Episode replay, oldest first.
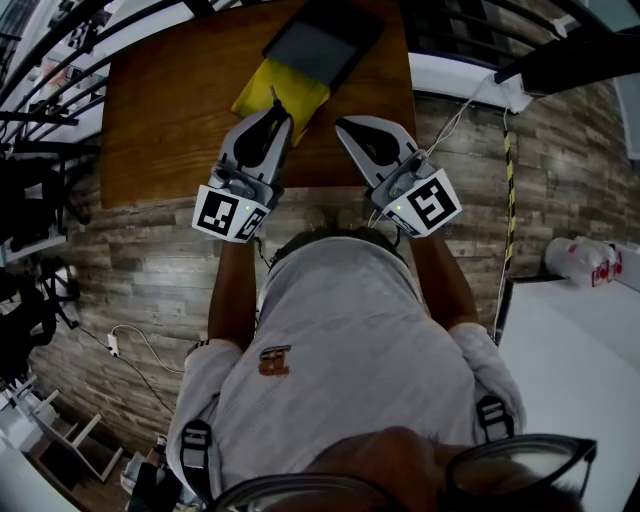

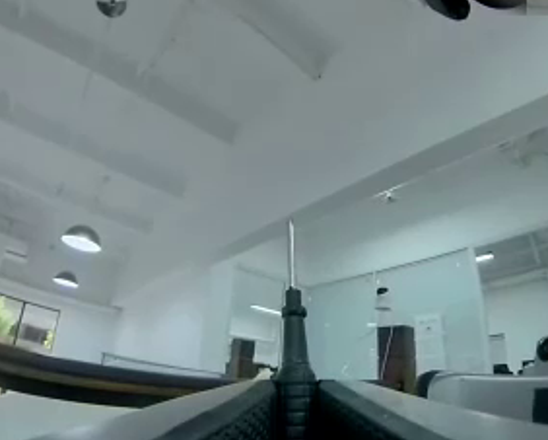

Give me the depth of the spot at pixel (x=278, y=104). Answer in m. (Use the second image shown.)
3.58 m.
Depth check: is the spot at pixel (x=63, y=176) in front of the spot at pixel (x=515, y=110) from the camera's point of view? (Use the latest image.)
No.
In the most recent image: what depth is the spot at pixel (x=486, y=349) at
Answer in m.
2.79 m.
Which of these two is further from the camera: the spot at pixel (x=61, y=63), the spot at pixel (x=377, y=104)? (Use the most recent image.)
The spot at pixel (x=61, y=63).
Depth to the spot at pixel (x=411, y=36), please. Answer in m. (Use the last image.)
2.22 m.
